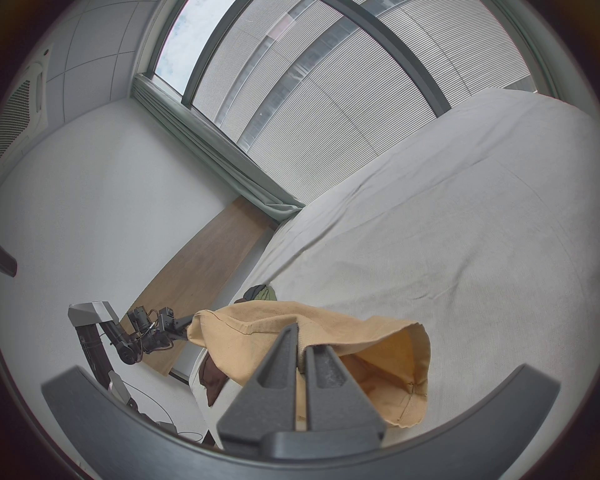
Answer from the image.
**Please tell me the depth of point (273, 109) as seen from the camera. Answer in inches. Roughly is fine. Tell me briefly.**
The estimated depth of point (273, 109) from the camera is 40 inches.

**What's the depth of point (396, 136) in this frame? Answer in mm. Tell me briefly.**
Measured from the camera, point (396, 136) is 886 millimetres away.

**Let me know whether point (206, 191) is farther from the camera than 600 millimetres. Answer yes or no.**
yes

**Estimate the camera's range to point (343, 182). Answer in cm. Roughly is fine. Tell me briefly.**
In this image, the depth of point (343, 182) is roughly 104 centimetres.

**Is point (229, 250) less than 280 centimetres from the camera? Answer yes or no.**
yes

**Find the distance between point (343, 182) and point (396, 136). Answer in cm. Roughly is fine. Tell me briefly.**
distance from point (343, 182) to point (396, 136) is roughly 51 centimetres

